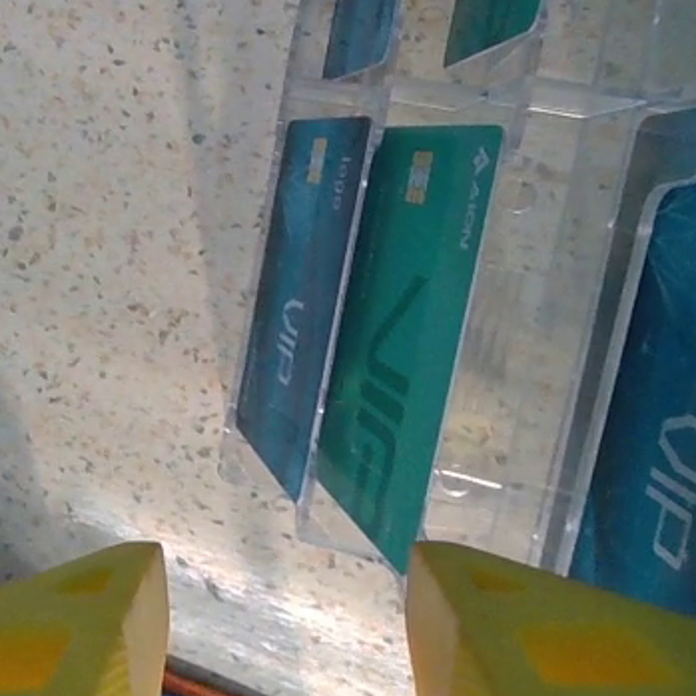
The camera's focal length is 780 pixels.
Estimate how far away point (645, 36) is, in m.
0.194
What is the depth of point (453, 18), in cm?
19.7
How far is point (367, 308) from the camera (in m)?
0.173
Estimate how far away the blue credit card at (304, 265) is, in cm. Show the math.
Real span ≈ 8.6 cm
Endpoints: (269, 466), (330, 119)
Span in pixels = √((330 - 269)² + (466 - 119)²) = 352 px
Distance from the camera = focal length · real span / span in pixels = 780 · 8.6 / 352 = 19.1 cm
